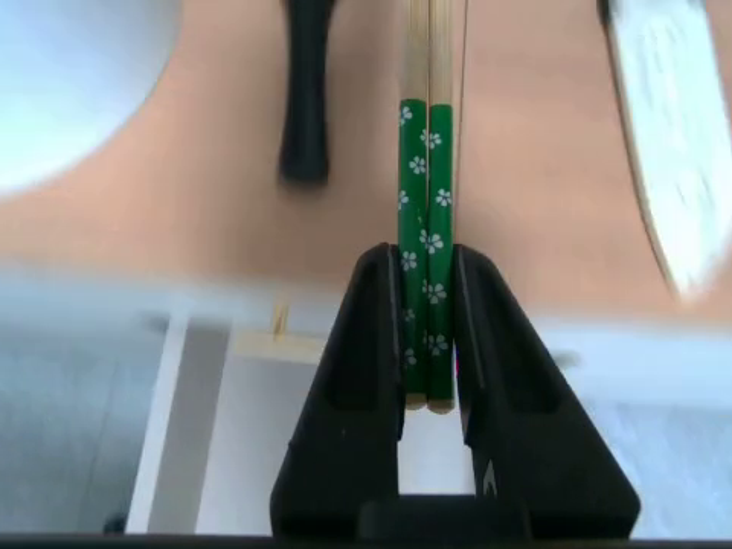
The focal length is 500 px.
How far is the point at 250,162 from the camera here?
0.204 m

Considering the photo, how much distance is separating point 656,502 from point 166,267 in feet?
2.964

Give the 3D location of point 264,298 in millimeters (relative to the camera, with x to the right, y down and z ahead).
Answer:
(-38, 9, 188)

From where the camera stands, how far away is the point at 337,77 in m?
0.215

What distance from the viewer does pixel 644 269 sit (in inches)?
7.29

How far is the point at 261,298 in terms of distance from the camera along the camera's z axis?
188 mm

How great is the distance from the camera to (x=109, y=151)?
0.206 meters

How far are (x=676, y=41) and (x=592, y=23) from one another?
0.126 ft

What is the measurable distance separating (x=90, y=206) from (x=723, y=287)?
24.7 cm

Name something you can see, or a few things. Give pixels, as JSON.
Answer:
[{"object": "pale long utensil", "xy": [679, 138]}]

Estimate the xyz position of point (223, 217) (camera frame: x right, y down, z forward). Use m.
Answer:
(-0.055, -0.022, 0.196)

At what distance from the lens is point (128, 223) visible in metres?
0.196

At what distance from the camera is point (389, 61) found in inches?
8.56

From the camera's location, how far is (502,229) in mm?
189

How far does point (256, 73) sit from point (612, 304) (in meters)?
0.174
